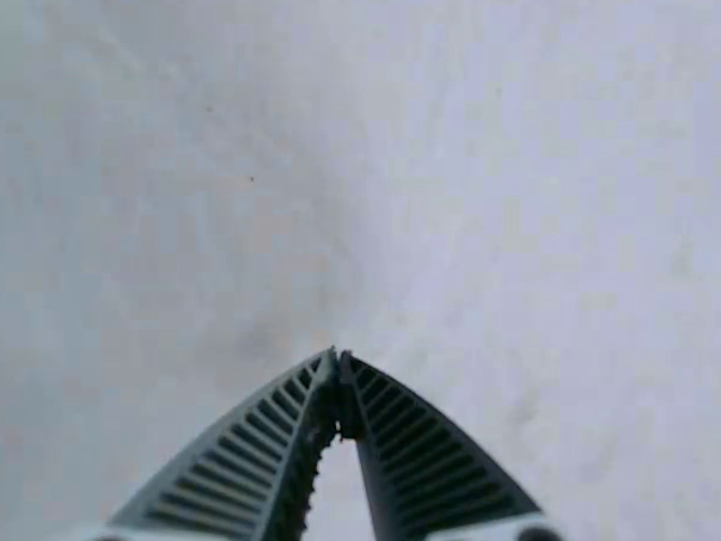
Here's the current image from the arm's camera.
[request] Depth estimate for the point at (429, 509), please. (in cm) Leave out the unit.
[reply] 8.2
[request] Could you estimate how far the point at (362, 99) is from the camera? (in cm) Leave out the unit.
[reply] 13.8
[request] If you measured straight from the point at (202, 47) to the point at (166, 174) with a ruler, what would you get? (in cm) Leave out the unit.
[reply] 3.3
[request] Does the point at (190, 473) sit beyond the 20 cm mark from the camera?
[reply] no
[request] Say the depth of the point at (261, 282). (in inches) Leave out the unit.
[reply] 5.5
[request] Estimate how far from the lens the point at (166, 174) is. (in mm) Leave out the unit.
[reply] 136
